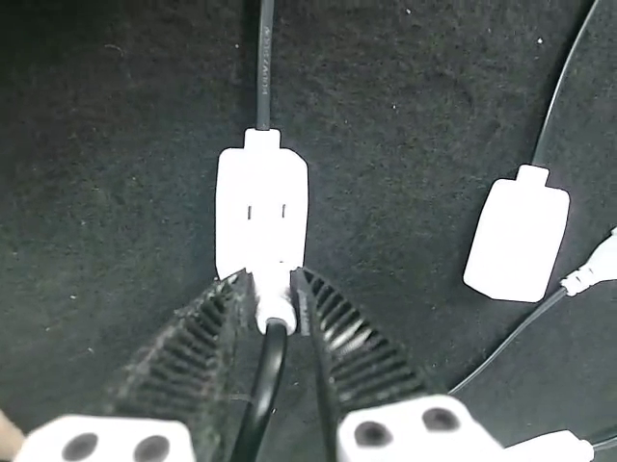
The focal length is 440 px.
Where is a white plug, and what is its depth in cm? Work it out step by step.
Position in the image: (601, 267)
Endpoints: (589, 258), (610, 279)
Apparent size = √((610 − 589)² + (279 − 258)²) = 30 px
True size ≈ 1.5 cm
Depth = focal length × true size ÷ apparent size = 440 × 1.5 ÷ 30 = 22.0 cm
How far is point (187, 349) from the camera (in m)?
0.096
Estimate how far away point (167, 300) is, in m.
0.169
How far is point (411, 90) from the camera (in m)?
0.165
